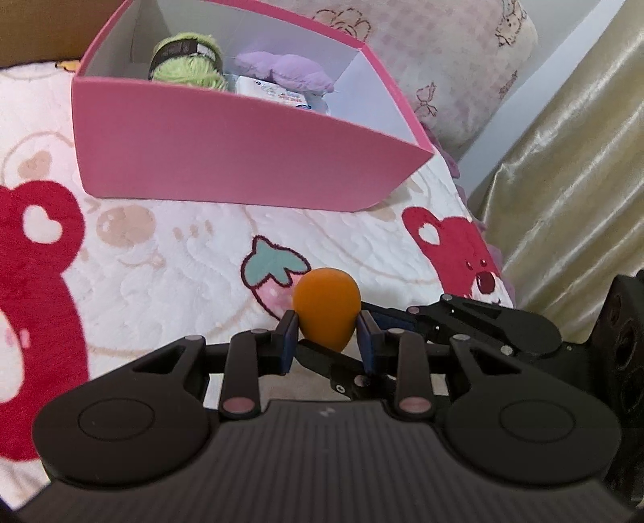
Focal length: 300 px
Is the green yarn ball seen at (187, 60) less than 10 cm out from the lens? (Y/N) N
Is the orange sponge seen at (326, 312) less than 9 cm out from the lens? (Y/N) N
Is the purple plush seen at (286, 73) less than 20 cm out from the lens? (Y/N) N
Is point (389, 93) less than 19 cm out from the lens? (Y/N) N
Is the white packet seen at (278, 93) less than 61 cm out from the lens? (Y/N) Y
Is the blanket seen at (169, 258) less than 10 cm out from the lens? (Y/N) N
